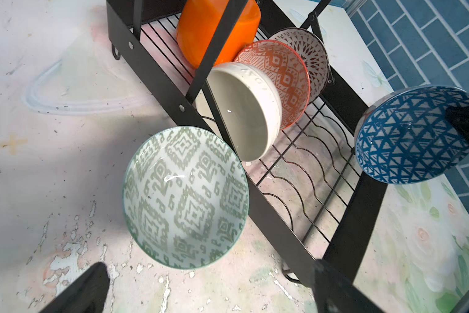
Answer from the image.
**narrower than 26 cm, the grey-green patterned bowl at column 185, row 184?**
yes

**For the orange-red patterned bowl at column 269, row 54 and the plain cream bowl at column 244, row 92, which is farther from the camera?**
the orange-red patterned bowl

